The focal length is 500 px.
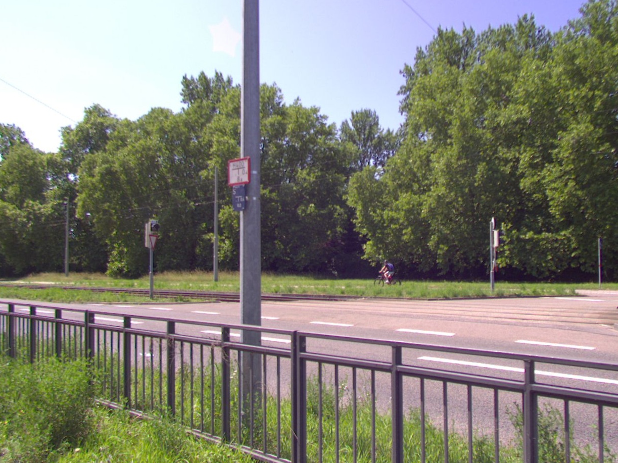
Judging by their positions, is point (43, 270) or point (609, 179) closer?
point (609, 179)

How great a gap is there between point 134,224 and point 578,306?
55463mm

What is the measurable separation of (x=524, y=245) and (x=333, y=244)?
34.7m

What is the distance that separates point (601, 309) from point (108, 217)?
179 feet

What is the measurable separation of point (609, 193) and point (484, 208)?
1232 cm

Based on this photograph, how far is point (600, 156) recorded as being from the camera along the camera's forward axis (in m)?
33.2

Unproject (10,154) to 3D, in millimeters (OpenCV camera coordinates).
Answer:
(-45943, -11437, 80872)

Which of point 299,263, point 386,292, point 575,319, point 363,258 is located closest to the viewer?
point 575,319

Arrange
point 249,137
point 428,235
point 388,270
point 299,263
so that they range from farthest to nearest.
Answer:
point 299,263 > point 428,235 > point 388,270 > point 249,137

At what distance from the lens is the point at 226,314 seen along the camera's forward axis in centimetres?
1733

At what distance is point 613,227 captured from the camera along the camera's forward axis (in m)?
33.4

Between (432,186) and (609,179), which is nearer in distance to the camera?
(609,179)

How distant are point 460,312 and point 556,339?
18.6 ft

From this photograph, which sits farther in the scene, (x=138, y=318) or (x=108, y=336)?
(x=138, y=318)

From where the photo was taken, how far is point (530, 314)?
583 inches

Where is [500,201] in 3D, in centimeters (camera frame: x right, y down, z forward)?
(1680, -255, 4346)

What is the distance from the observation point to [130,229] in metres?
60.3

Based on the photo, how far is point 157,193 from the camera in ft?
198

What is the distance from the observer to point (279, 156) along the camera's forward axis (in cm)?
6050

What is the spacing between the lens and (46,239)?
73.0 metres

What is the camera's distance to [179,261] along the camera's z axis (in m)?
69.9

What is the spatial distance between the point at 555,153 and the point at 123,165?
154 ft

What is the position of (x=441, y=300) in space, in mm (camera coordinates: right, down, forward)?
(5887, 2961, 21914)
